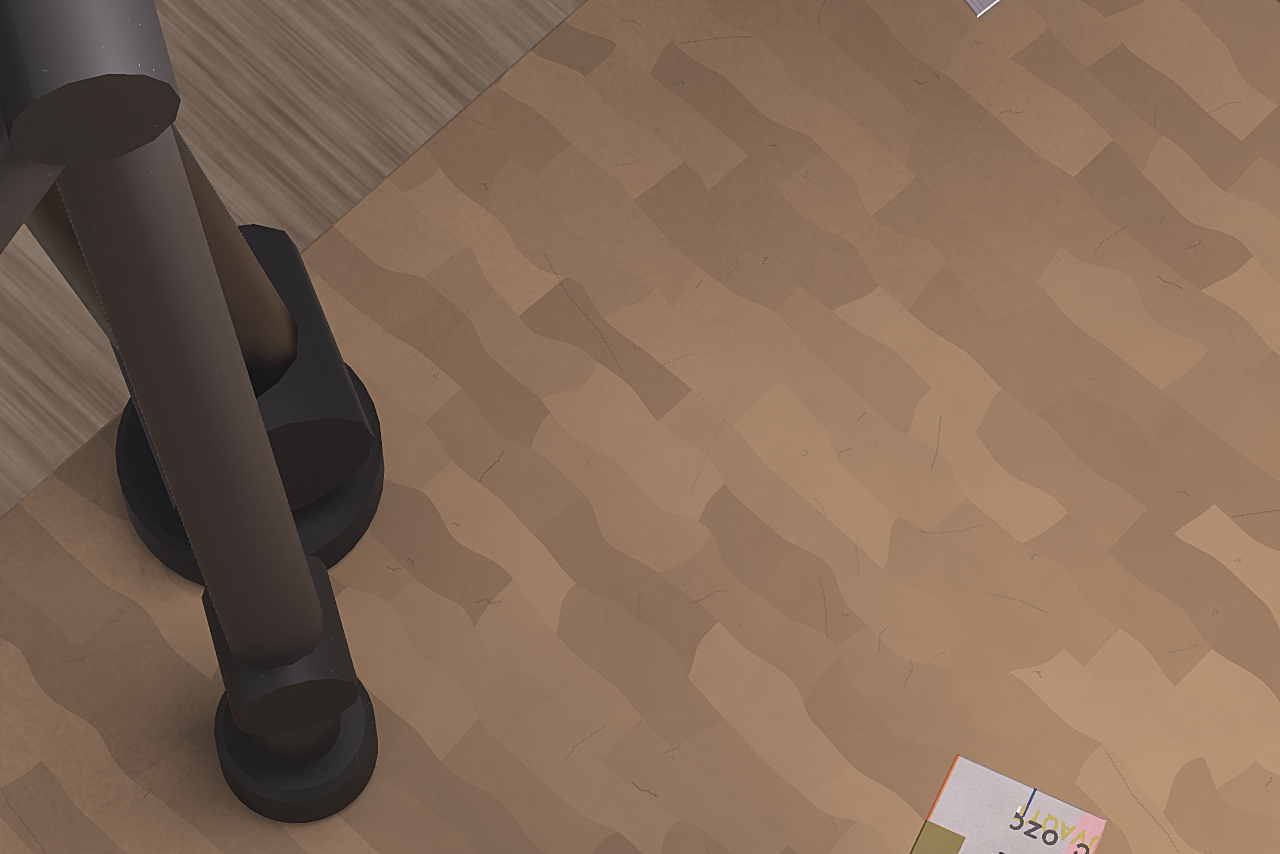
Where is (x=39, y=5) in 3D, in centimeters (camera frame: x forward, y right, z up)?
(131.9, -17.8, 12.5)

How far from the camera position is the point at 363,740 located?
189.3 centimetres

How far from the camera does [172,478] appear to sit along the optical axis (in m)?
1.617

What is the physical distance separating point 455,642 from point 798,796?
0.165 m

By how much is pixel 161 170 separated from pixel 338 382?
0.465 m

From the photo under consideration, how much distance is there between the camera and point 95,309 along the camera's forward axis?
1.743 metres

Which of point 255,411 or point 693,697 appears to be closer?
point 255,411

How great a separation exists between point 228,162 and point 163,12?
4.61 inches

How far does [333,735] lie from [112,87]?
0.612 metres

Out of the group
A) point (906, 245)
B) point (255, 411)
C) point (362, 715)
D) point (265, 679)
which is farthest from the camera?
point (906, 245)

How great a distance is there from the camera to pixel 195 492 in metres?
1.617

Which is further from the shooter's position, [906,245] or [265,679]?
[906,245]

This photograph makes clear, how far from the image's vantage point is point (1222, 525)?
6.483 feet

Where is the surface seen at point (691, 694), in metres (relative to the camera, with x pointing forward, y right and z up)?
(1.940, 0.022, -0.116)

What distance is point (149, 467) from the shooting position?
6.379 ft

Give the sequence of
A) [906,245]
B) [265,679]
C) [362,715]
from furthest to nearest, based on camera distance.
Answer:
[906,245] > [362,715] > [265,679]

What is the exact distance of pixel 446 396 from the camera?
78.67 inches

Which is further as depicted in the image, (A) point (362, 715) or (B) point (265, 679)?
(A) point (362, 715)

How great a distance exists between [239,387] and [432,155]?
501 millimetres

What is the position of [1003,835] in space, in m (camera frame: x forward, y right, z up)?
(1.593, 0.130, -0.146)

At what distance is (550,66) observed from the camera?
206.8 cm

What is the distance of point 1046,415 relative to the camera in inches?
78.63

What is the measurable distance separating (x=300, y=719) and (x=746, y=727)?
21.9cm
